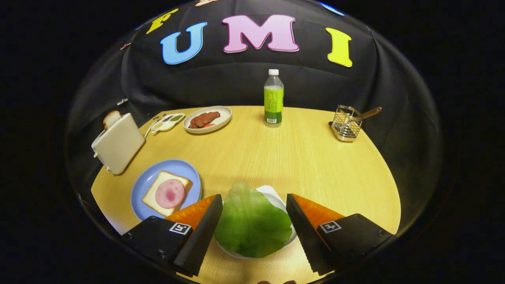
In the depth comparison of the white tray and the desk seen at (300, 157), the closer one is the white tray.
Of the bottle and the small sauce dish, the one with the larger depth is the small sauce dish.
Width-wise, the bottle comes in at 5.8 cm.
